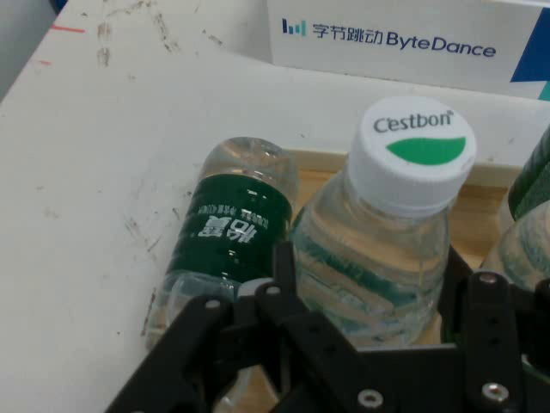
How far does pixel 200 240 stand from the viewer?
0.876ft

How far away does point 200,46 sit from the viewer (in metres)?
0.43

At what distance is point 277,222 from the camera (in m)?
0.29

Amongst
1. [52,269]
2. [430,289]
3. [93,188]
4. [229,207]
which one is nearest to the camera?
[430,289]

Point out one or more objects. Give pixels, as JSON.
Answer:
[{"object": "bottle", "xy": [386, 232]}]

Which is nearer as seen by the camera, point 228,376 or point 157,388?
point 157,388

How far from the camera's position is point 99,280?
33.0cm

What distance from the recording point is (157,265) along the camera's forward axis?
0.33 meters

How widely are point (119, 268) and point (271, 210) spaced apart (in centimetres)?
11.4

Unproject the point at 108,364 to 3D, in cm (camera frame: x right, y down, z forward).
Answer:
(-9.6, 9.2, 30.3)

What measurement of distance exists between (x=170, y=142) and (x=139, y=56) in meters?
0.10

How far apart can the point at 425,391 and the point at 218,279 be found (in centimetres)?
15.5

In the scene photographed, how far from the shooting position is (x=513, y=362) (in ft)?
0.34

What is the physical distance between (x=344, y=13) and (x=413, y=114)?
0.790 feet

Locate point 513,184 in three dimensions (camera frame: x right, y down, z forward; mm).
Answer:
(141, -13, 312)

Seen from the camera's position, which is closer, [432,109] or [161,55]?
[432,109]

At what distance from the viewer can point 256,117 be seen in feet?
1.28

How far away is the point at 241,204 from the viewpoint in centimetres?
27.9
